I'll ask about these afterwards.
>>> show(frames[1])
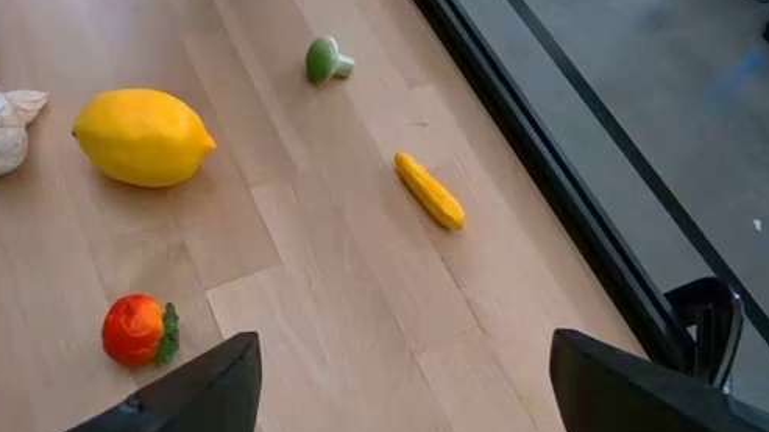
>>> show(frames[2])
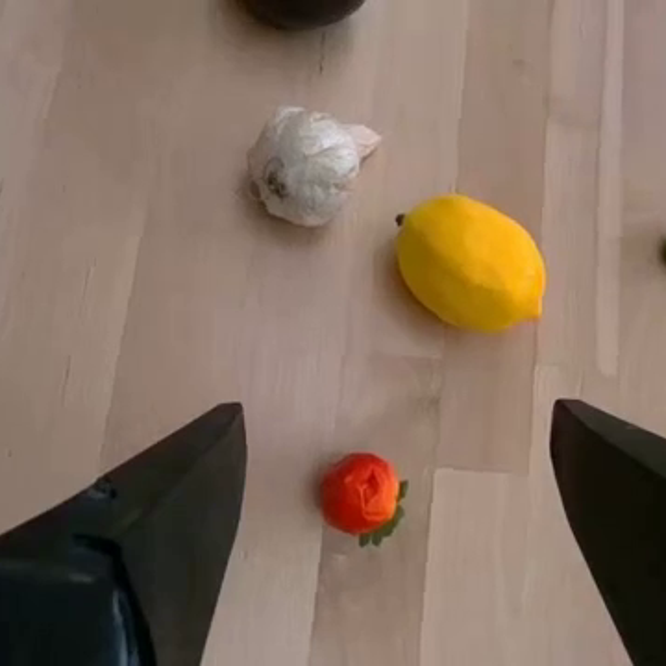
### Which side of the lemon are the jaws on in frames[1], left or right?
right

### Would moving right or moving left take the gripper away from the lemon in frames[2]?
left

